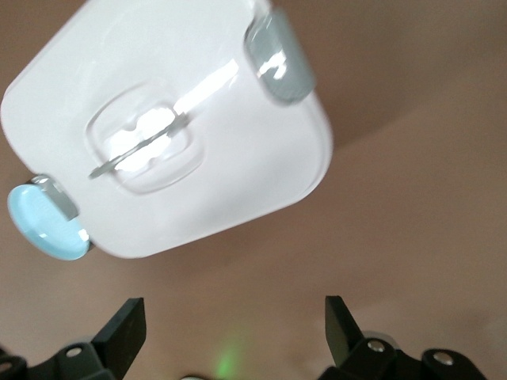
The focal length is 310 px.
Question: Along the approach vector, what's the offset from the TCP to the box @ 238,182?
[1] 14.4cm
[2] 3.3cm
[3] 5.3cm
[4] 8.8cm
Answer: [1]

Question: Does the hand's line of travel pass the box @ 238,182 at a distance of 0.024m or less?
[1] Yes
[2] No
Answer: [2]

